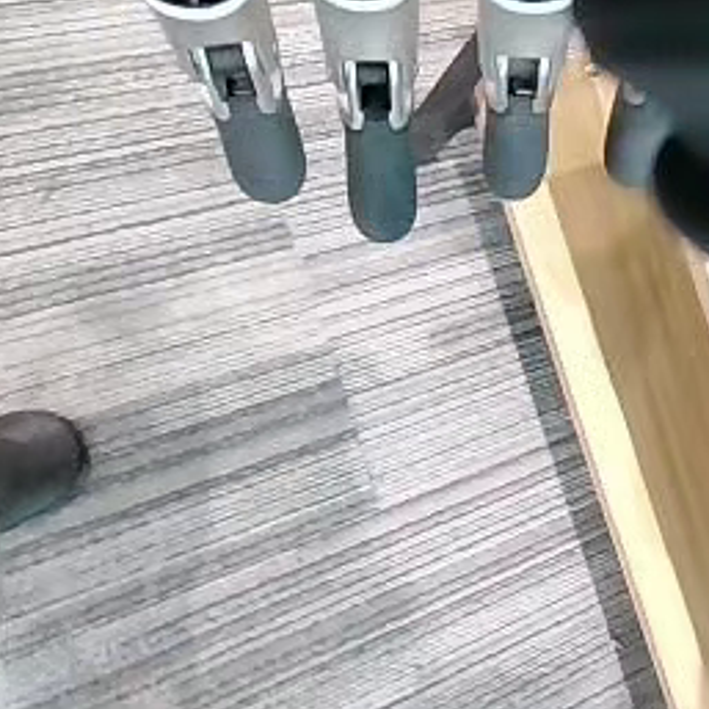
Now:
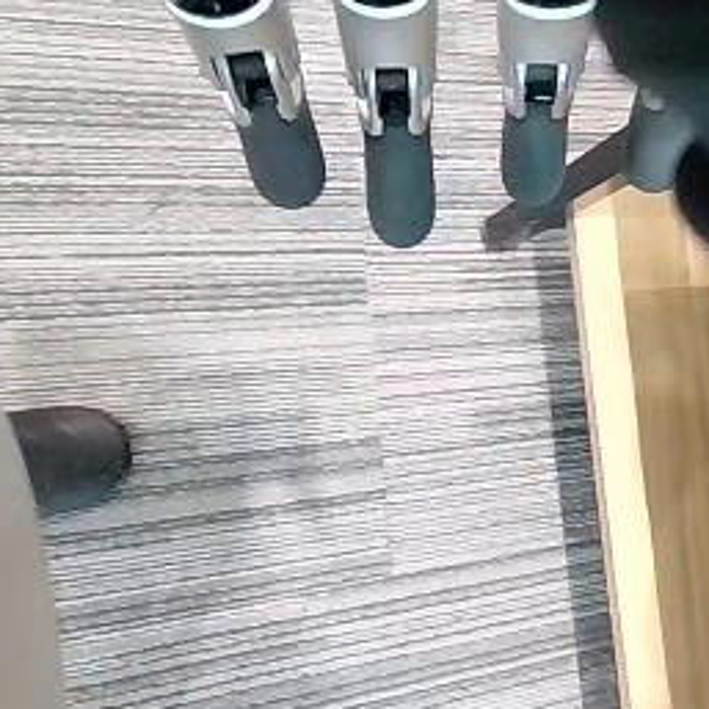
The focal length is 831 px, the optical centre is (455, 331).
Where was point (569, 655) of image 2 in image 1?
[573, 548]
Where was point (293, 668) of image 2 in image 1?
[302, 618]
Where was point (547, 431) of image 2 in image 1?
[506, 337]
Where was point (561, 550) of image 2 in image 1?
[544, 450]
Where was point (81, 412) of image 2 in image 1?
[25, 416]
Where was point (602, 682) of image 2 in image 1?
[610, 567]
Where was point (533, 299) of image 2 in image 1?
[466, 206]
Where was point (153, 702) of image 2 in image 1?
[168, 679]
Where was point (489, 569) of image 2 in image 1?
[477, 483]
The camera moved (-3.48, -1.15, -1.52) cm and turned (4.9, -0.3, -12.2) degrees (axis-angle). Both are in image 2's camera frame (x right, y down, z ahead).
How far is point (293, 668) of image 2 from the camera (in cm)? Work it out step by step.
Same point in image 1: (302, 618)
Lens distortion: small
Corrected for the turn = (302, 618) rotated by (-4.9, 0.3, 12.2) degrees = (235, 659)
Shift in x = 235 - 293 = -58 px
Pixels from centre = 235 - 455 = -220 px
Depth = (focal length · move right - pixels from centre · move ahead) / shift = (831 · (-3.48) - (-220) · (-1.52)) / (-58) = (-2891.88 - 334.4) / (-58) = -3226.28 / (-58) = 55.6 cm
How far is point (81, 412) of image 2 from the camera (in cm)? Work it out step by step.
Same point in image 1: (25, 416)
Lens distortion: small
Corrected for the turn = (25, 416) rotated by (-4.9, 0.3, 12.2) degrees = (11, 394)
Shift in x = 11 - 81 = -70 px
Pixels from centre = 11 - 455 = -444 px
Depth = (focal length · move right - pixels from centre · move ahead) / shift = (831 · (-3.48) - (-444) · (-1.52)) / (-70) = (-2891.88 - 674.88) / (-70) = -3566.76 / (-70) = 51.0 cm
